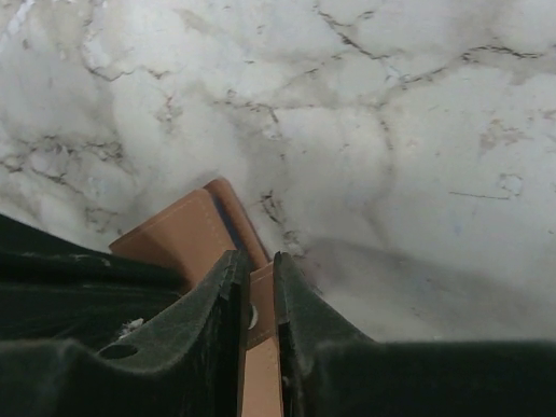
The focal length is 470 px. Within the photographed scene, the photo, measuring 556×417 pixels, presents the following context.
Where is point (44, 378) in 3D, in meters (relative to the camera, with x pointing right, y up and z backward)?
(-0.016, -0.012, -0.032)

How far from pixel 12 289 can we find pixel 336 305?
11.3 cm

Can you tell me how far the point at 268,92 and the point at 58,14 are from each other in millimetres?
124

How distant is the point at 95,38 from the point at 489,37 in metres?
0.167

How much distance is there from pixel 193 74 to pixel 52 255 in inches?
3.41

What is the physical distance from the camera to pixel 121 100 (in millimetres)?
213

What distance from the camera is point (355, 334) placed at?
0.266ft

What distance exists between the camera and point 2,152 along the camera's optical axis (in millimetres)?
285

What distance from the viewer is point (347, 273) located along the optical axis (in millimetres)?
174

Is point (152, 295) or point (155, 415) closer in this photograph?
point (155, 415)

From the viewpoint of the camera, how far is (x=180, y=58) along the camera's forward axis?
0.615 feet

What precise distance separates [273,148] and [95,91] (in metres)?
0.102

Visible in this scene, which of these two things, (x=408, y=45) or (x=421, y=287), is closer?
(x=408, y=45)

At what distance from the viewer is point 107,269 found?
0.176 meters

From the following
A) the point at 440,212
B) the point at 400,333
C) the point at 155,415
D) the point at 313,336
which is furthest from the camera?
the point at 400,333

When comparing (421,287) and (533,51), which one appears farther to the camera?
(421,287)

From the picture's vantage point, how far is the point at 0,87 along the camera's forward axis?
0.266 metres

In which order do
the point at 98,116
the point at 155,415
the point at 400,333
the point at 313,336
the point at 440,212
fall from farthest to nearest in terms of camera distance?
1. the point at 98,116
2. the point at 400,333
3. the point at 440,212
4. the point at 313,336
5. the point at 155,415

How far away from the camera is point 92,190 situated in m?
0.246

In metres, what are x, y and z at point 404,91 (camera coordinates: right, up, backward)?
(0.039, 0.036, -0.143)

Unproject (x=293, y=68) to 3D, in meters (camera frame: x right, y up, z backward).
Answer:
(0.005, 0.049, -0.161)

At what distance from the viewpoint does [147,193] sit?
0.728ft
